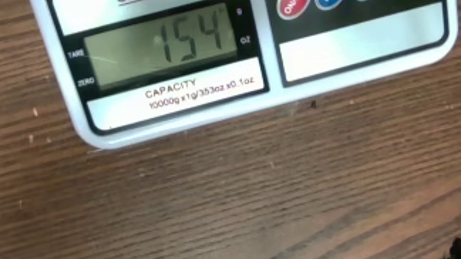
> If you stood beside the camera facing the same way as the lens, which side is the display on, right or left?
left
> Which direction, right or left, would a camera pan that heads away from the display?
right
